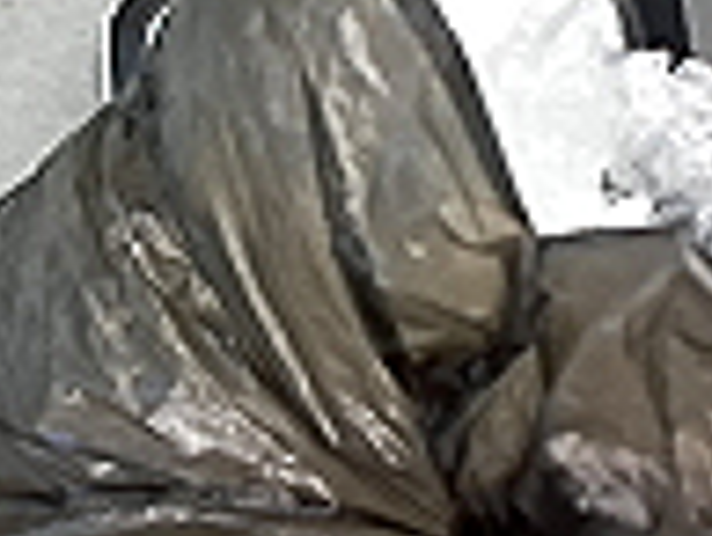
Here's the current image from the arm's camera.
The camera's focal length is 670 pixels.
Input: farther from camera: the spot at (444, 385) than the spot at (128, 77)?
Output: no
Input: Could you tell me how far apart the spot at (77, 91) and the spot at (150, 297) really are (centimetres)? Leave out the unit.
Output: 63.3
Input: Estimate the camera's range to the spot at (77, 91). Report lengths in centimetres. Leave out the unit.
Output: 68.6
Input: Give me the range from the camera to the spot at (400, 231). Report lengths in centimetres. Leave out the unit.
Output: 11.8
